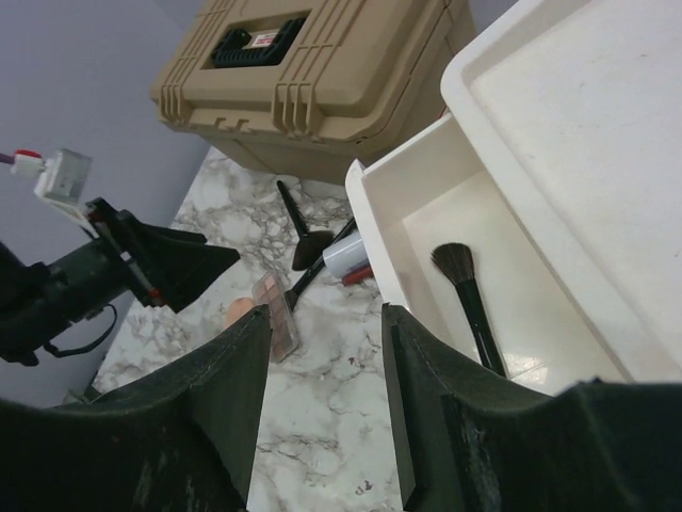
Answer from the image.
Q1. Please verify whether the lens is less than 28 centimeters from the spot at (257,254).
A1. No

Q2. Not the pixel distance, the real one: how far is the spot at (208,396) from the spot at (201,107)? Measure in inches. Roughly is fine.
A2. Roughly 22 inches

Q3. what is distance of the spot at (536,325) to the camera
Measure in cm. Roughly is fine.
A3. Roughly 26 centimeters

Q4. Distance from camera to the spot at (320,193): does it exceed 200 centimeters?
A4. No

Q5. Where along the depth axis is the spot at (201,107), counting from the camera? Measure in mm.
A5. Roughly 561 millimeters

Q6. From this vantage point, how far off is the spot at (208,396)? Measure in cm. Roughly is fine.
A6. Roughly 8 centimeters

